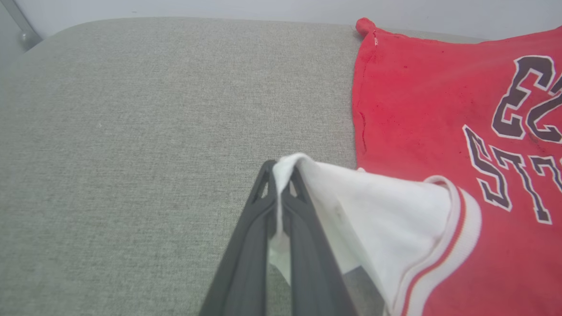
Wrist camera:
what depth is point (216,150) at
about 18.6 centimetres
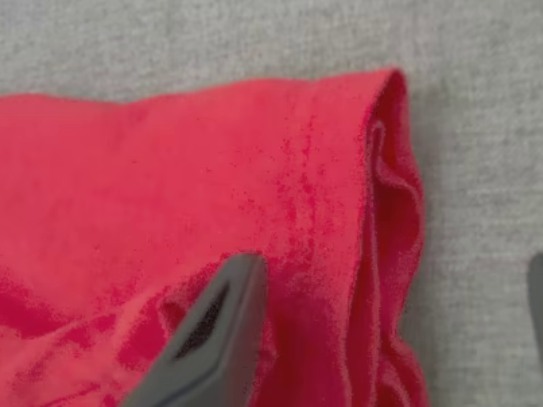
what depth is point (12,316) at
about 17.2 centimetres
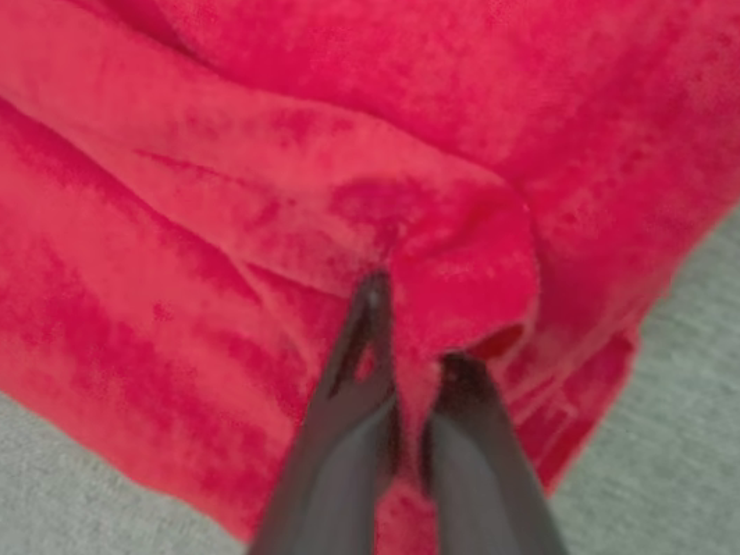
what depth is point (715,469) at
about 10.7 centimetres
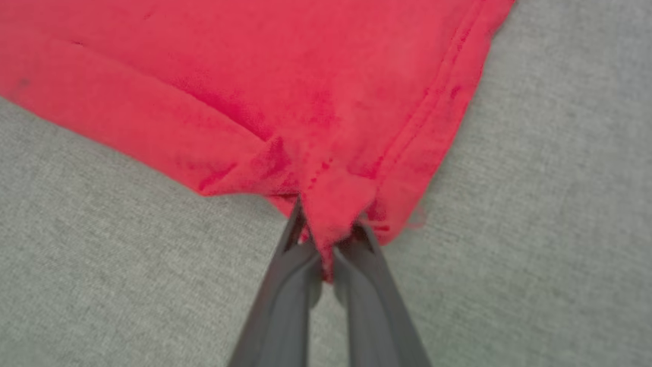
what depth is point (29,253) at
about 15.6 centimetres
